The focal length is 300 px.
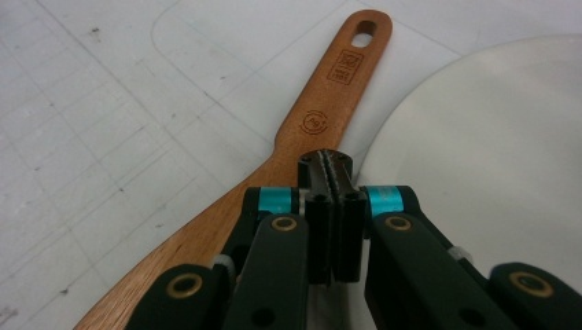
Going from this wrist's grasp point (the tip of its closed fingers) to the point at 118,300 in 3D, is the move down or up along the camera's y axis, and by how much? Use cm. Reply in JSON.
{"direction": "down", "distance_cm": 3.6}

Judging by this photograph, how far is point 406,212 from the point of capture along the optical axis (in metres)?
0.074

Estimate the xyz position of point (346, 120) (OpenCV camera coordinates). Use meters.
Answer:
(0.022, -0.018, 0.121)

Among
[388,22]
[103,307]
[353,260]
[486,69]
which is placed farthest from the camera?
[388,22]

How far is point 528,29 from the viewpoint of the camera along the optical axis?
0.143 meters

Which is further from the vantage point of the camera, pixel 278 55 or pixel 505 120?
pixel 278 55

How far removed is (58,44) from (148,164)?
0.106 meters

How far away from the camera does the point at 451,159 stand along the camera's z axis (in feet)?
0.342

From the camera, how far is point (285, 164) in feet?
0.371

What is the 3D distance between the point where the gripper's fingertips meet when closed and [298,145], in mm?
17

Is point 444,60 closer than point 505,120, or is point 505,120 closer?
point 505,120

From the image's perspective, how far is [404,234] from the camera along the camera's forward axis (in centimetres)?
6.1

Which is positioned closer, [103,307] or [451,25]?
[103,307]

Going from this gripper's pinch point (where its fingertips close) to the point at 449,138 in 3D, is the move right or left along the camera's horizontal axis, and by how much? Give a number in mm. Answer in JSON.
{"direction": "right", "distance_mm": 49}

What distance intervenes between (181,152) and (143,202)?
2.6 cm

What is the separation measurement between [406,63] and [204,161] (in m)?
0.103

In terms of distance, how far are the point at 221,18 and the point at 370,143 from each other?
112 millimetres

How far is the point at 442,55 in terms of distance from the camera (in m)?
0.140

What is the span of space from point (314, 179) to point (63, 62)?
0.534 ft

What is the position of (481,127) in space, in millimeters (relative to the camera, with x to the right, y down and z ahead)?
(70, -14, 109)

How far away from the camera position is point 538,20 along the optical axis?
14.5 centimetres

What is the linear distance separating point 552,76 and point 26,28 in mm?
271

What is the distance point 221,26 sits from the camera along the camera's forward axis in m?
0.164

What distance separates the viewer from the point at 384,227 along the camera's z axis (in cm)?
6.3

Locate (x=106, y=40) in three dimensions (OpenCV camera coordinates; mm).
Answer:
(-104, -70, 166)

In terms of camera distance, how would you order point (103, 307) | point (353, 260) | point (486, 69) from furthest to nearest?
1. point (486, 69)
2. point (103, 307)
3. point (353, 260)

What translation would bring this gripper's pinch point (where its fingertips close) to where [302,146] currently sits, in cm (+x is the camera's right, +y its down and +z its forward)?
(-0.5, -1.5, 0.3)
